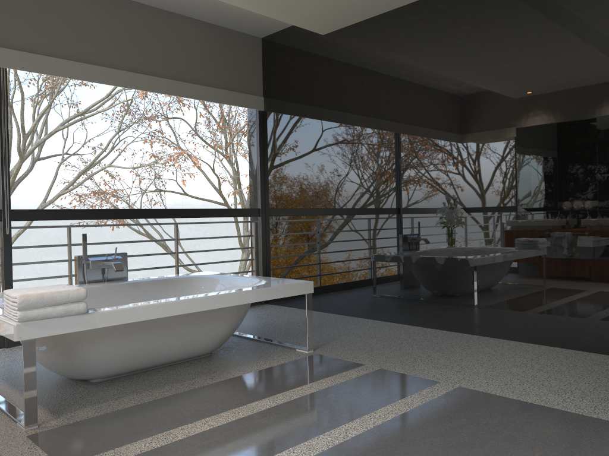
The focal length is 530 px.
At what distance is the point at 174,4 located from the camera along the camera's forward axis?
496cm

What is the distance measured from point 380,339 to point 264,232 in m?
2.25

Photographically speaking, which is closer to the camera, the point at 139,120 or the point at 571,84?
the point at 571,84

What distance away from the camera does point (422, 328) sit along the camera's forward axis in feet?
14.6

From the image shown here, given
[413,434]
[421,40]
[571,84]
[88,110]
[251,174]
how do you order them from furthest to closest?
[88,110]
[251,174]
[421,40]
[571,84]
[413,434]

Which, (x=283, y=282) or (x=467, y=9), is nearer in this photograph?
(x=283, y=282)

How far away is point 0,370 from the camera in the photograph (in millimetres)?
3483

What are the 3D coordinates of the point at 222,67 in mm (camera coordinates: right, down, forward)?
(-860, -1630, 5546)

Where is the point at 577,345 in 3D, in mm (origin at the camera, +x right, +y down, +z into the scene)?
(1878, 843, 3624)

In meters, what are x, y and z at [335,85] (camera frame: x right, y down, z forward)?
(0.30, -1.35, 5.16)

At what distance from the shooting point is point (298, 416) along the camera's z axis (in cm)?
254

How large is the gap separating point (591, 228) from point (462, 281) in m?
1.04

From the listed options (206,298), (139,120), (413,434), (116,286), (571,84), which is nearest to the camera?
(413,434)

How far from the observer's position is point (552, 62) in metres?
3.70

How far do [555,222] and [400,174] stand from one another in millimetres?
1374

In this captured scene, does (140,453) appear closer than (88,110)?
Yes

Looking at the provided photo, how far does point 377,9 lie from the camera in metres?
4.64

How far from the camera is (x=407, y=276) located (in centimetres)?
460

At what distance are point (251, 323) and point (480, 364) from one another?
219 centimetres

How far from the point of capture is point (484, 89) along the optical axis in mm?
4062

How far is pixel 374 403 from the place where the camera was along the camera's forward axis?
2.69m

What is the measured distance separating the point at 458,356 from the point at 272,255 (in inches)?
109

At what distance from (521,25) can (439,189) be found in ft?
4.44
